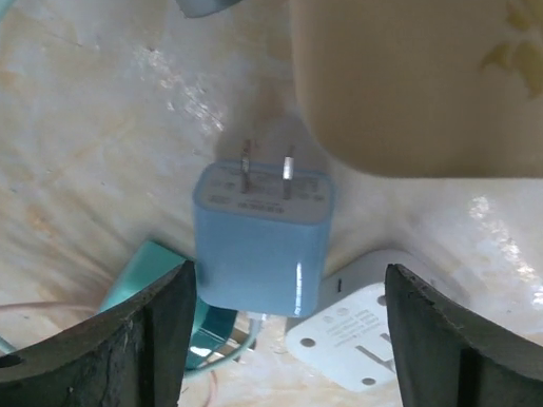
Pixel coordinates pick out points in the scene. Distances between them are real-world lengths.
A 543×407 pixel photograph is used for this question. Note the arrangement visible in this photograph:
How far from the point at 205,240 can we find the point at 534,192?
4.10 inches

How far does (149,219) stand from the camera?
0.569 feet

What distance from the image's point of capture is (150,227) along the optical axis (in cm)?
17.6

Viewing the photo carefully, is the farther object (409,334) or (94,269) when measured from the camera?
(94,269)

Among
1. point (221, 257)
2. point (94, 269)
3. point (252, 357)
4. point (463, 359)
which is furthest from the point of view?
point (252, 357)

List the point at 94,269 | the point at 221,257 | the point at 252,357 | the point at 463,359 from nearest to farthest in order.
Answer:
the point at 463,359
the point at 221,257
the point at 94,269
the point at 252,357

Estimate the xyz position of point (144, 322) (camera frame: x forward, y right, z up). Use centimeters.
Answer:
(9.9, -2.7, -2.5)

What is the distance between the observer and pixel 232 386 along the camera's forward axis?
0.793 feet

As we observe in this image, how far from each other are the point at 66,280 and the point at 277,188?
119 millimetres

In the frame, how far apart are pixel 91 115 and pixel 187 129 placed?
0.102ft

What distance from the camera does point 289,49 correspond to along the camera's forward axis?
4.91 inches

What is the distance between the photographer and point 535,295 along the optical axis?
0.167 metres

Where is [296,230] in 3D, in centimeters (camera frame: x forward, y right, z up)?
(12.9, 0.7, -0.8)

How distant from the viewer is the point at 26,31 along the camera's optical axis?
13.4 cm

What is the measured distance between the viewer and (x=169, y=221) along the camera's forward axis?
0.173 metres

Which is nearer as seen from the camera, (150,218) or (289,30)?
(289,30)

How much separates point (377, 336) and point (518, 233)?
0.208 ft

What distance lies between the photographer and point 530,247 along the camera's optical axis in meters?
0.153

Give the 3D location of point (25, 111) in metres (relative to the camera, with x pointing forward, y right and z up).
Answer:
(0.152, -0.079, 0.030)

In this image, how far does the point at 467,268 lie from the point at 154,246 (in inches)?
4.61

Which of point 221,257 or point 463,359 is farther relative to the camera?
point 221,257

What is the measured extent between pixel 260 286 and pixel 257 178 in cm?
3.4

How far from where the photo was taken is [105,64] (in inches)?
5.38
